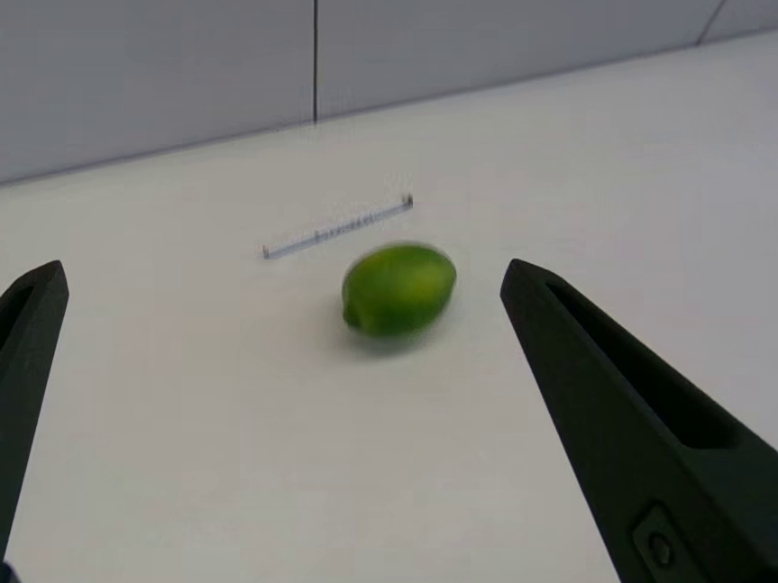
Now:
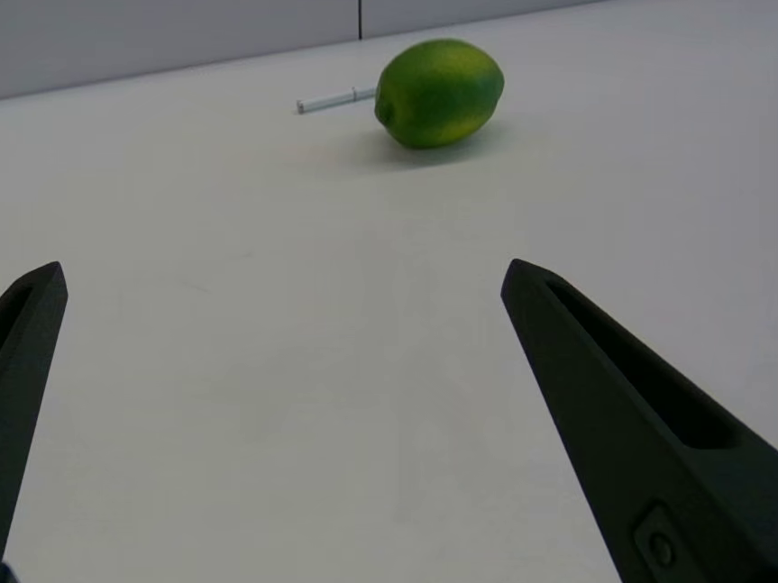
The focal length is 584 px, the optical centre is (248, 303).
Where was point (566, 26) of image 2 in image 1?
[512, 120]
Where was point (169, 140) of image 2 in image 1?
[142, 289]
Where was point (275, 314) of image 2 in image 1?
[271, 557]
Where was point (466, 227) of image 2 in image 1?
[419, 445]
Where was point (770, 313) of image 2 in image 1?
hidden
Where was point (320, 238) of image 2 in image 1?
[299, 456]
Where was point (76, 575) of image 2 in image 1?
out of view
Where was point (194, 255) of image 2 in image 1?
[193, 475]
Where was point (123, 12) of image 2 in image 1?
[70, 112]
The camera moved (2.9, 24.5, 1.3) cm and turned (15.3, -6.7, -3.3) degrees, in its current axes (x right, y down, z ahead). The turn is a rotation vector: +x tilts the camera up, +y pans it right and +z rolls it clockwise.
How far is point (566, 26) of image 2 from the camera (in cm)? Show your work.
In image 1: (512, 120)
Lens distortion: small
Corrected for the turn = (512, 120) rotated by (-15.3, 6.7, 3.3) degrees = (591, 293)
Disparity in y = 293 - 26 = 267 px
Pixels from centre = 293 - 303 = -10 px
Depth = (focal length * move down - pixels from centre * move ahead) / disparity = (584 * 24.5 - (-10) * 1.3) / 267 = (14308 - (-13)) / 267 = 14321 / 267 = 53.6 cm
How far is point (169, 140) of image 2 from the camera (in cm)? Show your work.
In image 1: (142, 289)
Lens distortion: small
Corrected for the turn = (142, 289) rotated by (-15.3, 6.7, 3.3) degrees = (206, 443)
Disparity in y = 443 - 140 = 303 px
Pixels from centre = 443 - 303 = 140 px
Depth = (focal length * move down - pixels from centre * move ahead) / disparity = (584 * 24.5 - 140 * 1.3) / 303 = (14308 - 182) / 303 = 14126 / 303 = 46.6 cm
